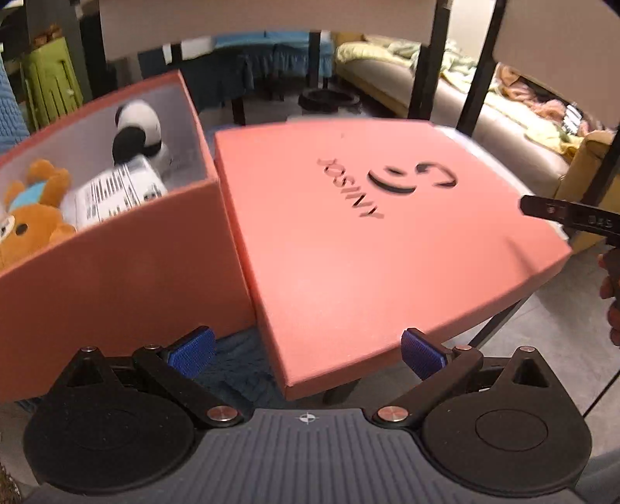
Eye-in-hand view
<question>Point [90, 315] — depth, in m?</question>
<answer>Around 0.113 meters</answer>
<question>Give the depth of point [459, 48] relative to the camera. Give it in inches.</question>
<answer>Around 41.0 inches</answer>
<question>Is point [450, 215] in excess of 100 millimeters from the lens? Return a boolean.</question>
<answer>True</answer>
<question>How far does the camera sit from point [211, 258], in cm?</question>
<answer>Around 12.9 centimeters</answer>
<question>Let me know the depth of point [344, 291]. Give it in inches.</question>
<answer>Around 6.9 inches</answer>
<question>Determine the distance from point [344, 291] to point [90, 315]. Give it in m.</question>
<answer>Around 0.145 meters</answer>
